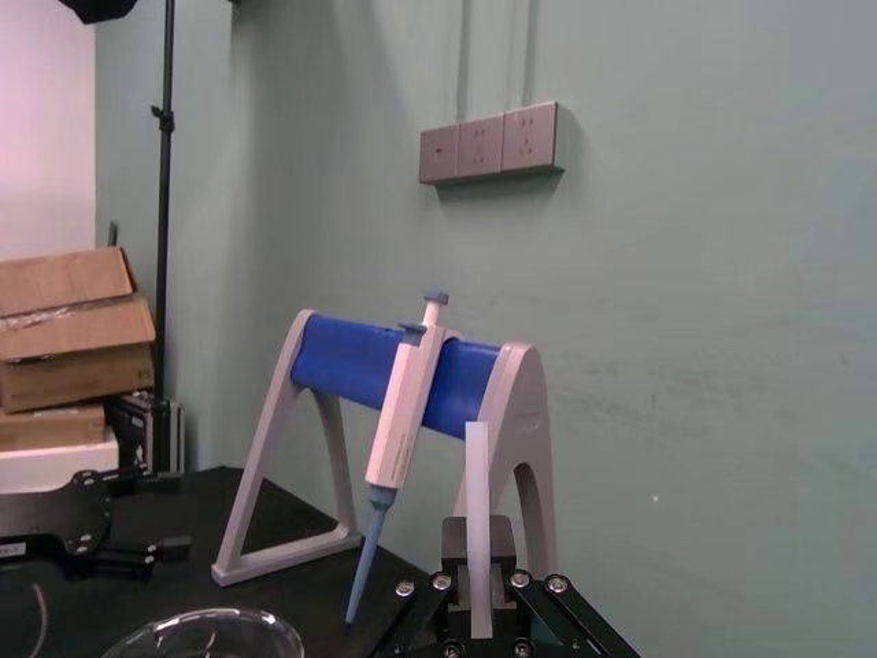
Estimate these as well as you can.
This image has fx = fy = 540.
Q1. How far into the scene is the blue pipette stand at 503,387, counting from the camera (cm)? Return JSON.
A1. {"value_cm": 34.9}

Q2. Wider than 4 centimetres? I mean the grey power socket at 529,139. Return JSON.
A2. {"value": true}

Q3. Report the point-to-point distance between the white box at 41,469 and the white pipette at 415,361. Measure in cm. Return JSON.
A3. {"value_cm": 163.3}

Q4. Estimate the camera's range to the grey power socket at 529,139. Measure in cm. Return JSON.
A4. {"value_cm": 77.1}

